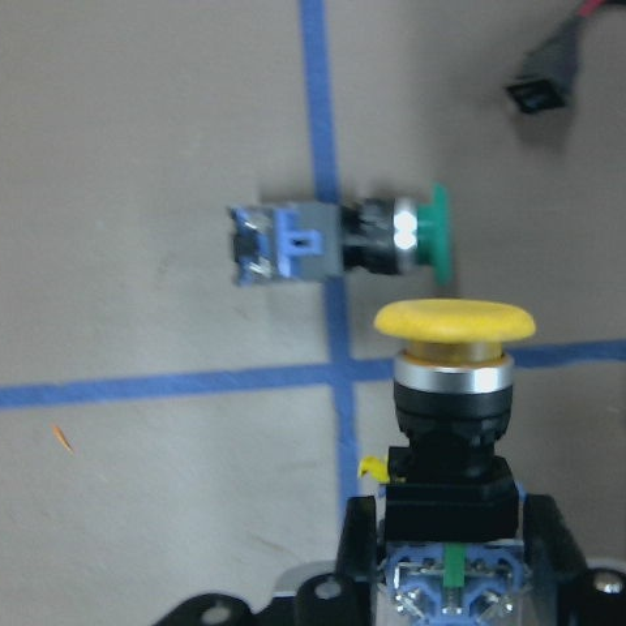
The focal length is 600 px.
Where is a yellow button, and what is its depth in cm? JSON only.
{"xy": [442, 320], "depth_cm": 12.8}
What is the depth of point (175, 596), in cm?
27.0
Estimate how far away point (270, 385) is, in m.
0.258
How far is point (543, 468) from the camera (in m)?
0.267
